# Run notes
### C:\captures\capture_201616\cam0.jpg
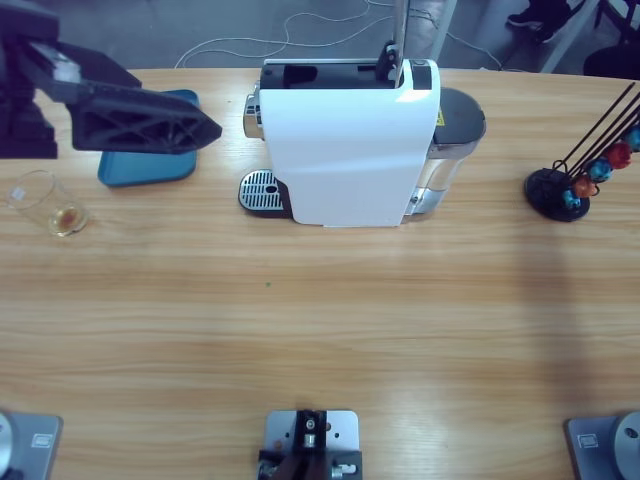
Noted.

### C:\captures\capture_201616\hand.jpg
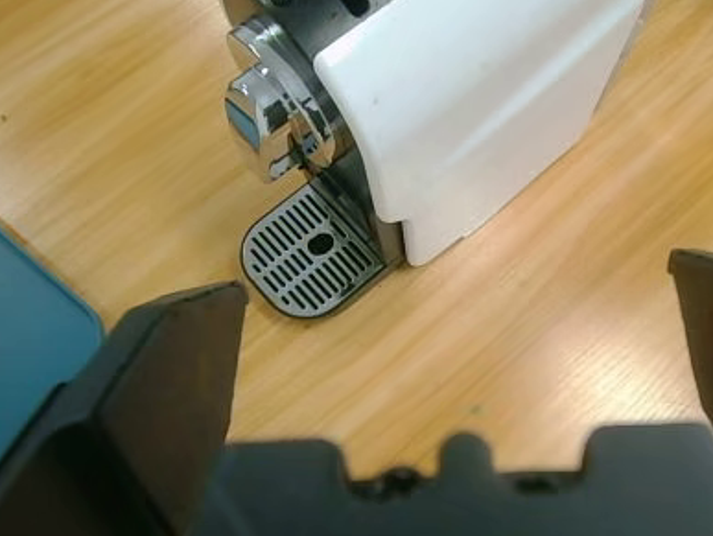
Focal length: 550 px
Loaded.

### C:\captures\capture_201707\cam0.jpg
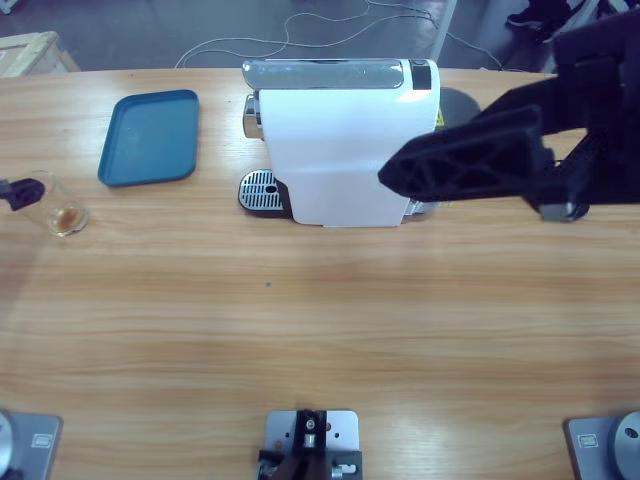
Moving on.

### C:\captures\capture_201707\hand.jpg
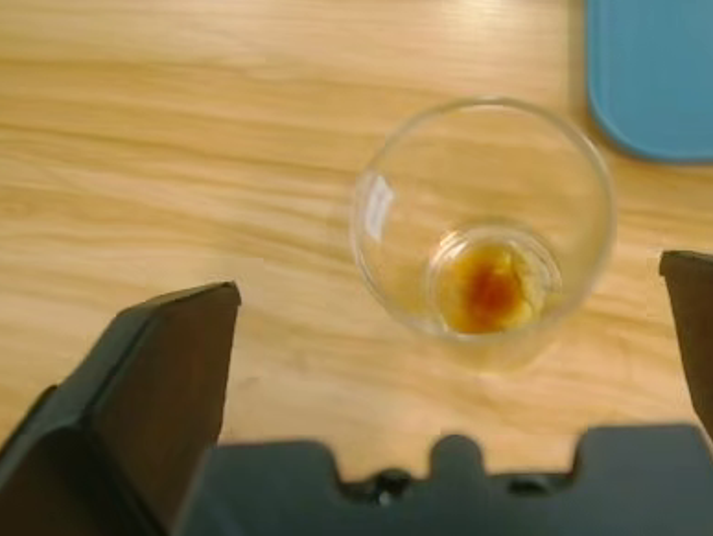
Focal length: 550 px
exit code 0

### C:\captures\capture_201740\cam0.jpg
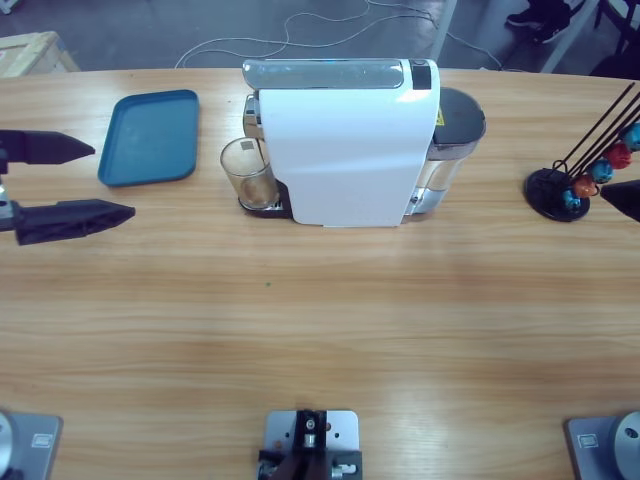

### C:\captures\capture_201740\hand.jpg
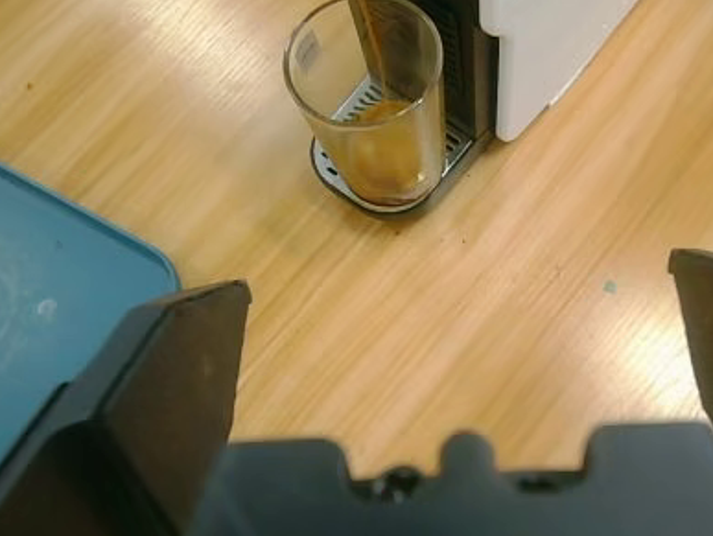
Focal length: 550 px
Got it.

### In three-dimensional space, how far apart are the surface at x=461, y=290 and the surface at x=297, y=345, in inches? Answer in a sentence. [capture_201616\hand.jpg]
The direct distance between the surface at x=461, y=290 and the surface at x=297, y=345 works out to 4.9 inches.

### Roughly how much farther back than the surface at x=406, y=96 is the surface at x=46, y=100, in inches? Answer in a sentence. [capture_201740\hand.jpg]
The surface at x=46, y=100 sits deeper in the scene than the surface at x=406, y=96, by 3.6 inches.

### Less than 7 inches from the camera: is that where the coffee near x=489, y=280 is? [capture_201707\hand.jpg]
nope

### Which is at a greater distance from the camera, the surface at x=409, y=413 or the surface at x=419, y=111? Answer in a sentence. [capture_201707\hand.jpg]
Of the surface at x=409, y=413 and the surface at x=419, y=111, the one with the larger depth is the surface at x=419, y=111.

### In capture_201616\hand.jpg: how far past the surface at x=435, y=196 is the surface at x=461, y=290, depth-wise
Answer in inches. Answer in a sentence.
The surface at x=461, y=290 is farther from the camera than the surface at x=435, y=196 by 3.4 inches.

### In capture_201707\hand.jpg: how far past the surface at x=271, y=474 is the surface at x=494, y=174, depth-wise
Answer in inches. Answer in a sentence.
The front-to-back separation from the surface at x=271, y=474 back to the surface at x=494, y=174 is 7.2 inches.

